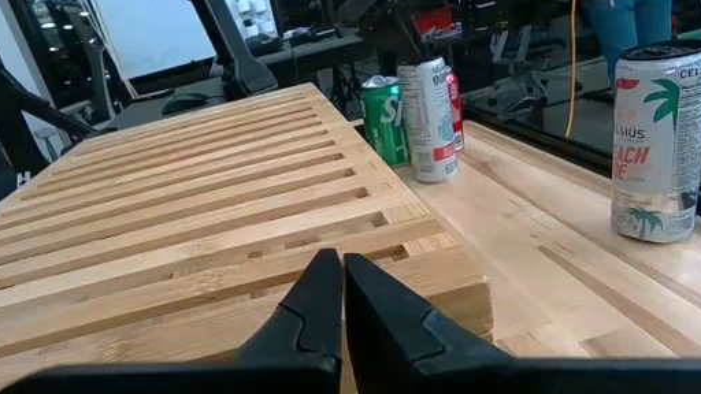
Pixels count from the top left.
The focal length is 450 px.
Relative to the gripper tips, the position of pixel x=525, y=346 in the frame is lower.
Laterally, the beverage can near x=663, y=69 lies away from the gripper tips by 24.2 cm right.
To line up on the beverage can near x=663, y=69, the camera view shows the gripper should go up.
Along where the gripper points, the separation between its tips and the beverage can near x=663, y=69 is 22.9 cm.
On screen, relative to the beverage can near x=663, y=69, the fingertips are lower.
